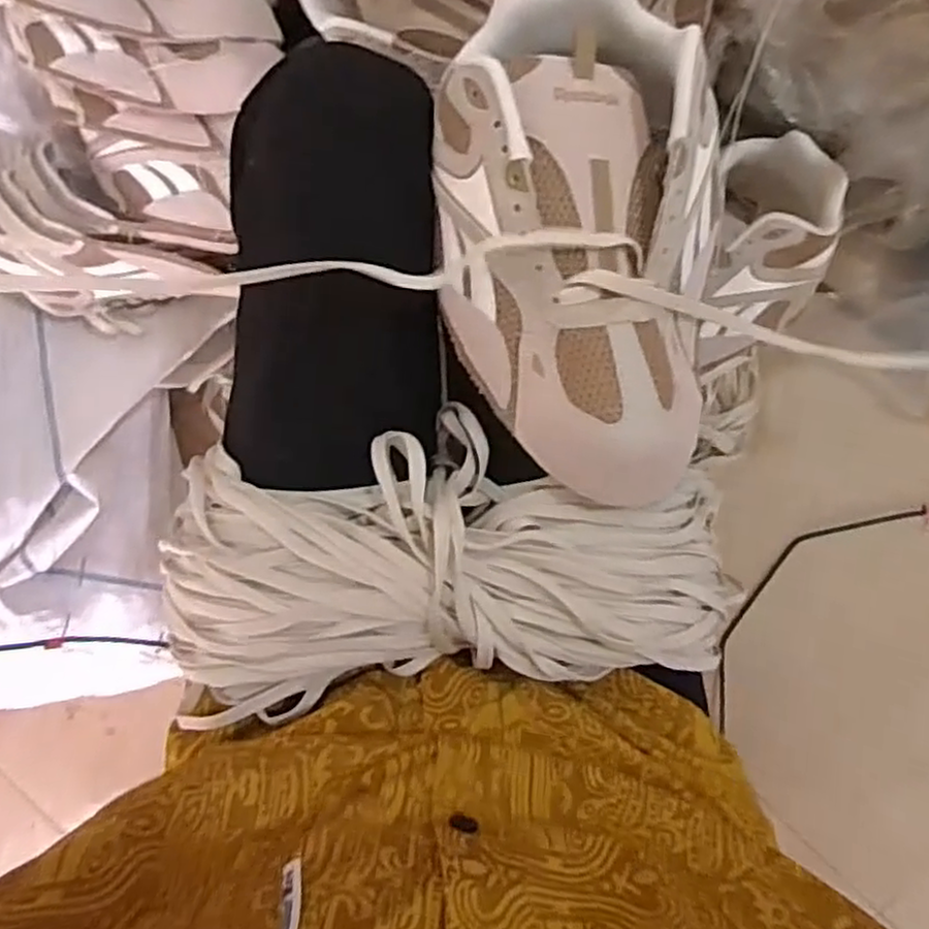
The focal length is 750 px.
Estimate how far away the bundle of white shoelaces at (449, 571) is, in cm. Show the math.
Edges: (165, 589), (712, 520)
Physical span ≈ 30.0 cm
Span in pixels = √((712 - 165)² + (589 - 520)²) = 551 px
Distance from the camera = focal length · physical span / span in pixels = 750 · 30.0 / 551 = 40.8 cm
